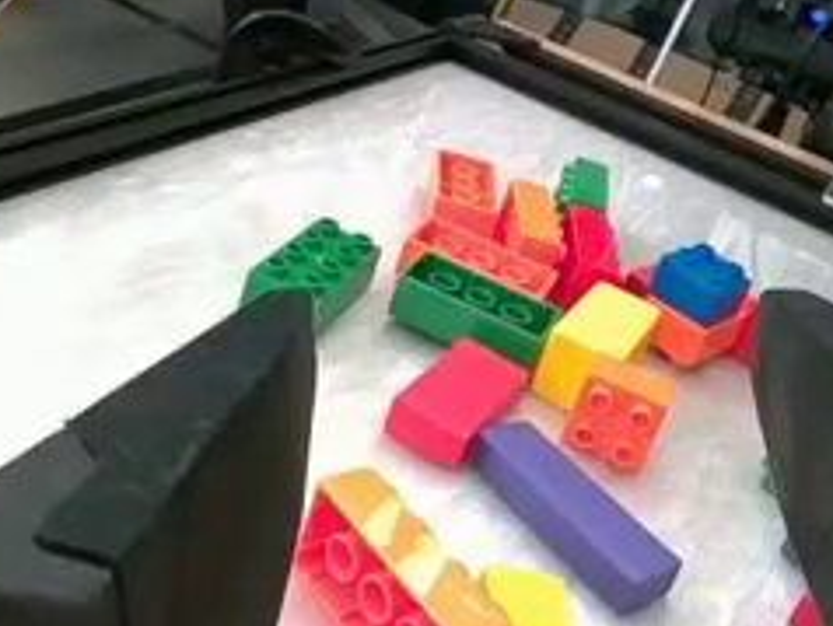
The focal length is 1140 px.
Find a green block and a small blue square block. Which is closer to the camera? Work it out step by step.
Green block: pixel (453, 302), depth: about 45.7 cm
Small blue square block: pixel (701, 281), depth: about 50.5 cm
Compare the depths: 45.7 < 50.5
Answer: green block
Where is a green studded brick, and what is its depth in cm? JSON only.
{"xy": [586, 176], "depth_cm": 58.7}
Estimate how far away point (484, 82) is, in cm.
77.0
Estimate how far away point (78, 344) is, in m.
0.39
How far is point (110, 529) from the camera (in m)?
0.06
